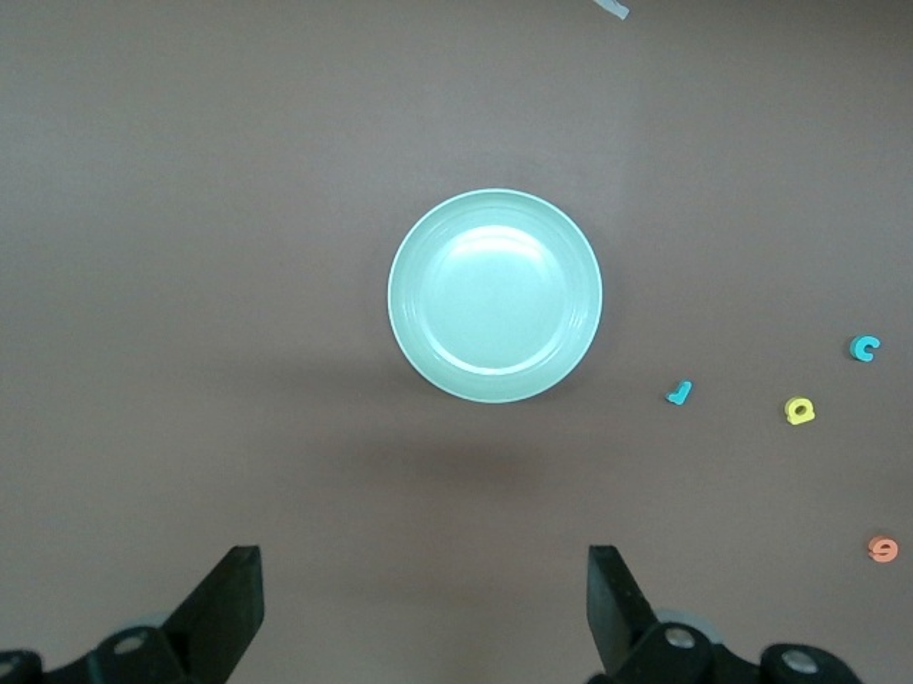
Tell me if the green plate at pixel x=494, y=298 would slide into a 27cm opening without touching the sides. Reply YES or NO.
YES
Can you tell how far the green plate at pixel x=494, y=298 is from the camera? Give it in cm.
Looks like 52.8cm.
